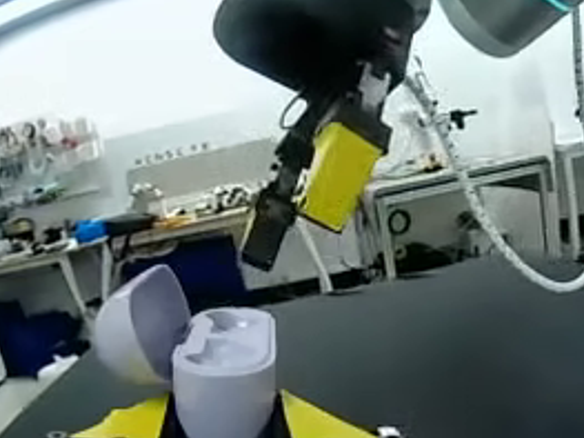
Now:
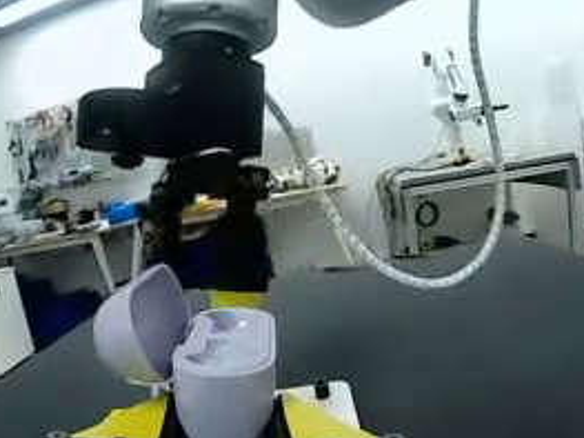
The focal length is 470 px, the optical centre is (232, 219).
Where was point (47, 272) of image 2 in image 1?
[15, 294]
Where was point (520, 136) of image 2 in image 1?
[490, 141]
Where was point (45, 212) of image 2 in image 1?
[11, 232]
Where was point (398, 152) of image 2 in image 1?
hidden
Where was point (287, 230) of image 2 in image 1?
hidden
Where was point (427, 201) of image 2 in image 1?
[398, 209]
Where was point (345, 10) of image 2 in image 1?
moved
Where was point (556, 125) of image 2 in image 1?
[525, 128]
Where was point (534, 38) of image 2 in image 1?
hidden
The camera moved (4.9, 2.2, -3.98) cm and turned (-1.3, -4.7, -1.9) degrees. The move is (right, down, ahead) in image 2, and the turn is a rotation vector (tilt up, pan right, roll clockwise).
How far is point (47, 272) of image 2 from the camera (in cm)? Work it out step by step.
In image 1: (15, 294)
Lens distortion: too large to triangulate
Depth by eye ≈ 328.2 cm
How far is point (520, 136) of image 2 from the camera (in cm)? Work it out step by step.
In image 1: (490, 141)
Lens distortion: too large to triangulate
Depth by eye ≈ 260.5 cm
